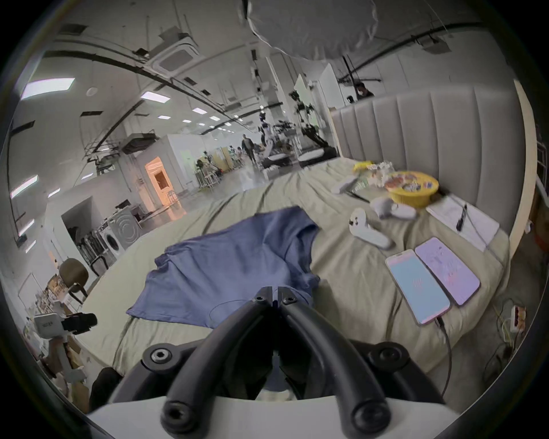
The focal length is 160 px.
1. By what amount is the spot at pixel (280,79) deeper than the spot at pixel (320,255)? (in cm) Spell it out.
four hundred two centimetres
2. what depth is the spot at pixel (242,129) at
(in cm) Spell it out.
six hundred seventy-eight centimetres
3. the spot at pixel (152,174) further from lens than the spot at pixel (346,309)
(Y/N)
Y
4. checking depth order, the spot at pixel (329,243) or the spot at pixel (230,134) nearer the camera?
the spot at pixel (329,243)
5. Estimate, in the real 3D scene, the distance from the spot at pixel (329,243) to the spot at pixel (230,134). (in cm) Spell it out.
seven hundred ninety-two centimetres
